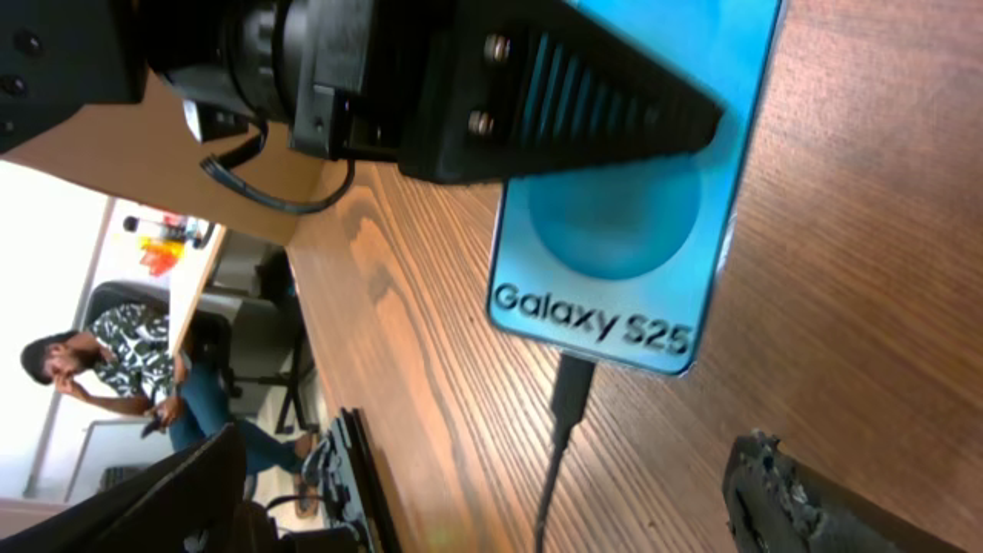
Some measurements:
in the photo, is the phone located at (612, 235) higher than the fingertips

yes

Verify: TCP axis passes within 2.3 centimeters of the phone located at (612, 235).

no

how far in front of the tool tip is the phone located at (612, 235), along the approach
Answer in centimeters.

7.2 centimeters

